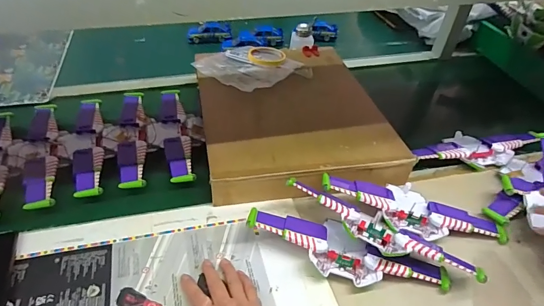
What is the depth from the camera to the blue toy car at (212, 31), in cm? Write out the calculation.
Edge pixels: (187, 33), (231, 31)
Real size across the line of sight ≈ 13.0 cm
Size in pixels = sqrt((231 - 187)^2 + (33 - 31)^2) = 44 px
Focal length ≈ 360 px
Distance from the camera = focal length * real size / size in pixels = 360 * 13.0 / 44 = 106.4 cm
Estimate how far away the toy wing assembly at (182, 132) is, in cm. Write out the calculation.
Edge pixels: (179, 92), (170, 182)
Real size across the line of sight ≈ 18.5 cm
Size in pixels = sqrt((179 - 170)^2 + (182 - 92)^2) = 90 px
Distance from the camera = focal length * real size / size in pixels = 360 * 18.5 / 90 = 74.0 cm
